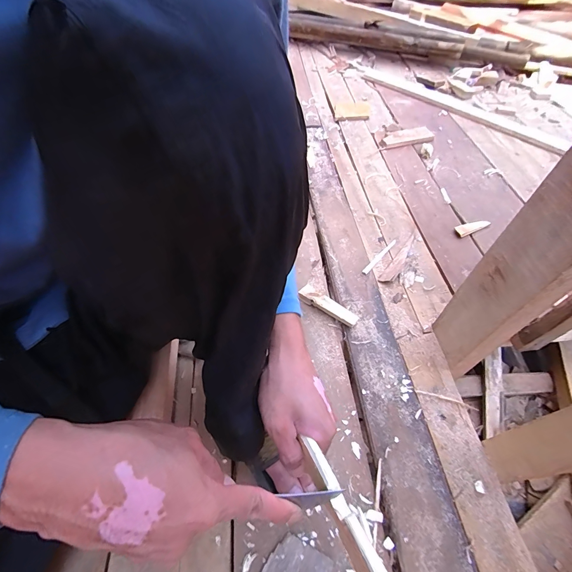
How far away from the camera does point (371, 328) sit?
586 millimetres

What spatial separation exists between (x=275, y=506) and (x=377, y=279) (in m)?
0.496

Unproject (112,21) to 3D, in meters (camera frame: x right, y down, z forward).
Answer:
(-0.056, -0.085, 0.103)

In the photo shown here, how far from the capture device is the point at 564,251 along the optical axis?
32.2cm

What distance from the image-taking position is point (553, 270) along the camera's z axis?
0.337 metres

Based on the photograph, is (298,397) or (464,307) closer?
(298,397)

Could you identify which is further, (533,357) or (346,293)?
(533,357)

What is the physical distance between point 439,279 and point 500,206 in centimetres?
33.8

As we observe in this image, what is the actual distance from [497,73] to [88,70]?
5.753 feet

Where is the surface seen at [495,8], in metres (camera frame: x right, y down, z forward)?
(1.114, -1.477, 1.694)

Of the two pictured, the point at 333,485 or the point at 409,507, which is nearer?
the point at 333,485

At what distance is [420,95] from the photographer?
1.279 m

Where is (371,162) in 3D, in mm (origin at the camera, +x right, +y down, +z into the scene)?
(254, -366, 943)

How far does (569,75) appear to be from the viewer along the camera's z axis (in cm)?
135.4

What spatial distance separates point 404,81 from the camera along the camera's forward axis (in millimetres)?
1383

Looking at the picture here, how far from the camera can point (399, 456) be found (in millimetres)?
458

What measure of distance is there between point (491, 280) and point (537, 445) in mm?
205

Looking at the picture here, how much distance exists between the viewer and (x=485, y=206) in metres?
0.826

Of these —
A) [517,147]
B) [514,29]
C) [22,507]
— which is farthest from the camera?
[514,29]

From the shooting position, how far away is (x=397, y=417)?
49.1cm

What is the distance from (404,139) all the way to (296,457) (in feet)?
3.331

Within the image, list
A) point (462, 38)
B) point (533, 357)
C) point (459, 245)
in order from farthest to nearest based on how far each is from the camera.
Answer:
point (462, 38) → point (533, 357) → point (459, 245)

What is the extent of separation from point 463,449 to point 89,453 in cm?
49.4
